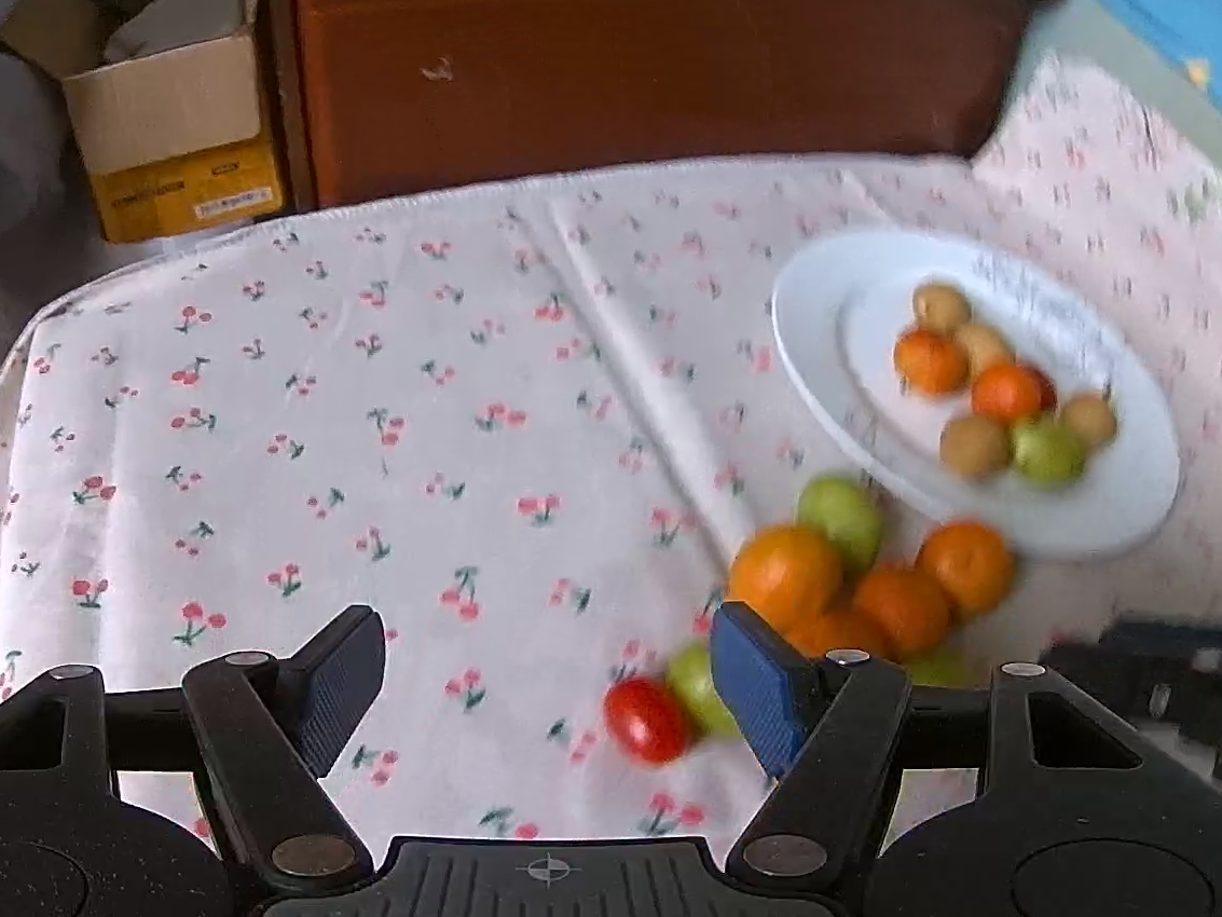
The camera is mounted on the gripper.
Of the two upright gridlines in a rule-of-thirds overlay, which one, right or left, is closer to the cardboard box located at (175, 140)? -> Left
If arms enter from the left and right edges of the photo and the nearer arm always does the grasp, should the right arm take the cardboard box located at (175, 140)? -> No
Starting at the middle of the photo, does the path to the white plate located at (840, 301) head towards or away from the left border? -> Away from
